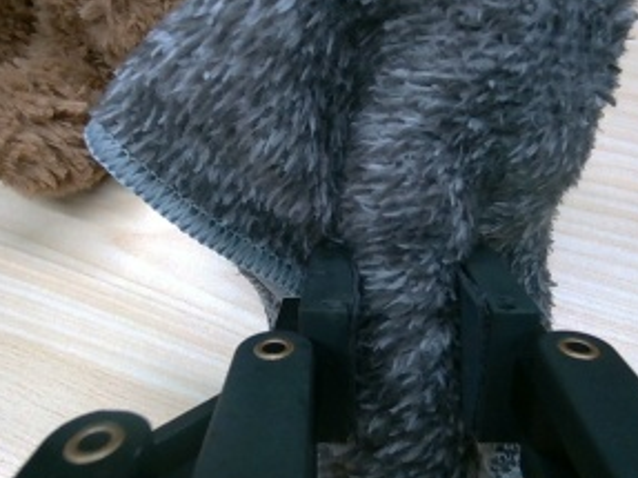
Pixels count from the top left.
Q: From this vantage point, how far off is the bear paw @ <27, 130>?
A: about 21.4 cm
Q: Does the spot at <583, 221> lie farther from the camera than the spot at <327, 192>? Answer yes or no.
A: yes
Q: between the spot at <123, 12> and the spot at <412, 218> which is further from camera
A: the spot at <123, 12>
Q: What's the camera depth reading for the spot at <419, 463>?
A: about 8.6 cm
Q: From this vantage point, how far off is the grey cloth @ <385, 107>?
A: about 8.7 cm
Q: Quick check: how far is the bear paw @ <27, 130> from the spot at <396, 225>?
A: about 19.3 cm
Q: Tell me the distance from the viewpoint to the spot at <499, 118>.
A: about 8.4 cm
